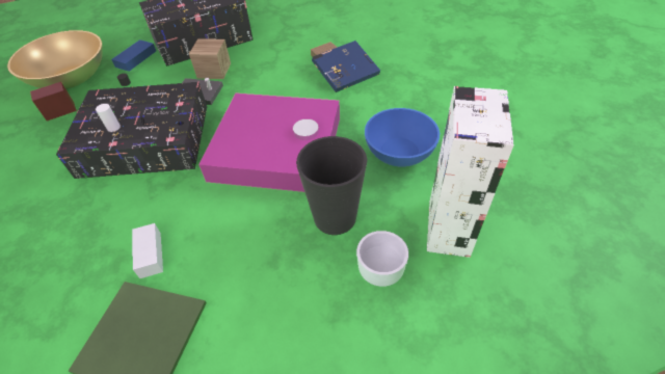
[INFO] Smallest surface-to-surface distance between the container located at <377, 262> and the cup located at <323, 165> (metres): 0.03
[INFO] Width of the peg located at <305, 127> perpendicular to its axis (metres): 0.03
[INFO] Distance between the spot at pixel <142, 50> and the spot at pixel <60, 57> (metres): 0.15
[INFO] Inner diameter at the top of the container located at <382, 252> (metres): 0.05
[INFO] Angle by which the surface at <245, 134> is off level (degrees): 0
